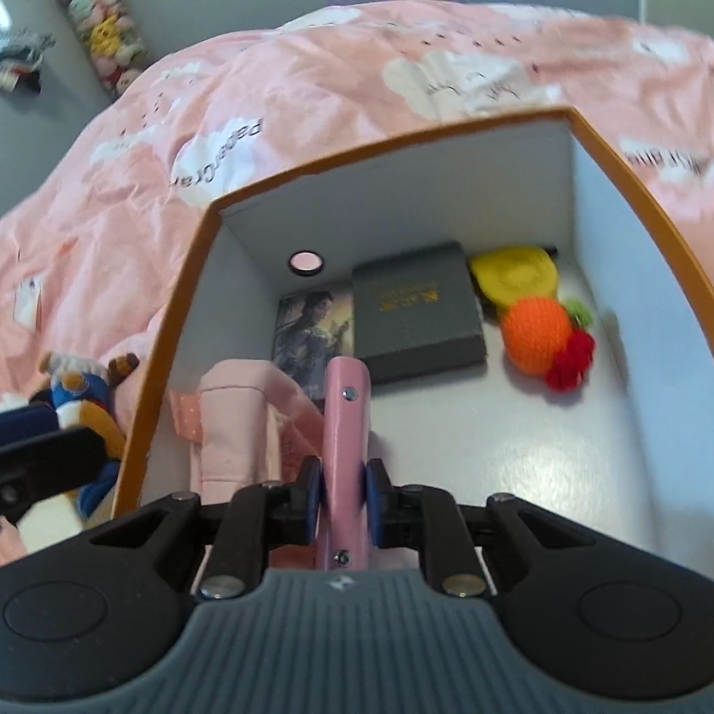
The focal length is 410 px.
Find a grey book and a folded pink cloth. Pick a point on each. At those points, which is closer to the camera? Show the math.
Grey book: at (414, 313), depth ≈ 22.7 cm
Folded pink cloth: at (235, 428), depth ≈ 16.2 cm
Comparison: 16.2 < 22.7
Answer: folded pink cloth
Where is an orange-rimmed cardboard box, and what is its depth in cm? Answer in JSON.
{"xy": [645, 266], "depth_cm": 13.3}
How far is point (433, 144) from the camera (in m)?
0.186
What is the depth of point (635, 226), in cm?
13.2
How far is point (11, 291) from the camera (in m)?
0.368
